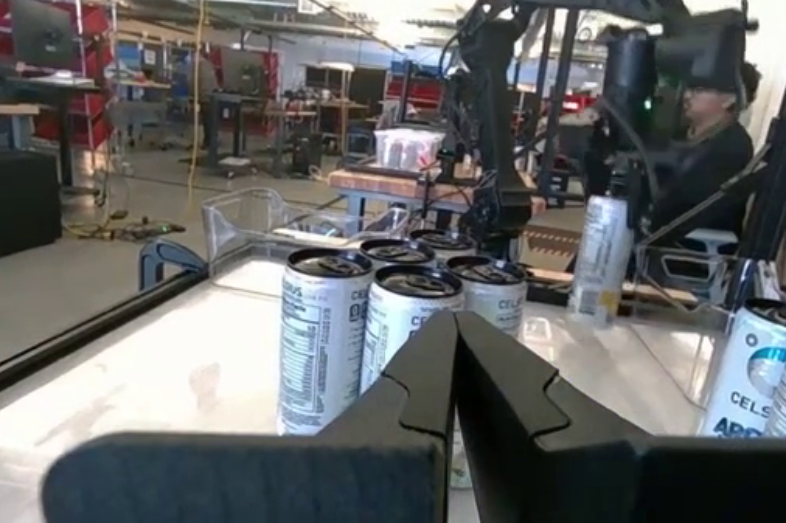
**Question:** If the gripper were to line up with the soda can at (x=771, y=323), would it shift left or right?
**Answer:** Right.

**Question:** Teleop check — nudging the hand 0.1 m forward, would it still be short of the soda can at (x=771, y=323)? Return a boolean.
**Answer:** True

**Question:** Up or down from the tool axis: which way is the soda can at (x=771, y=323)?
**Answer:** Down.

